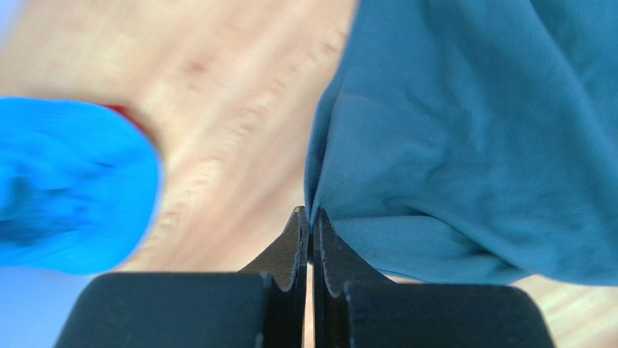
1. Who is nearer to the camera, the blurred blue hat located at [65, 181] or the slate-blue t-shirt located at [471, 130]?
slate-blue t-shirt
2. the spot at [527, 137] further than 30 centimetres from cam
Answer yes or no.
no
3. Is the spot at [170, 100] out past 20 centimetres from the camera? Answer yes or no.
yes
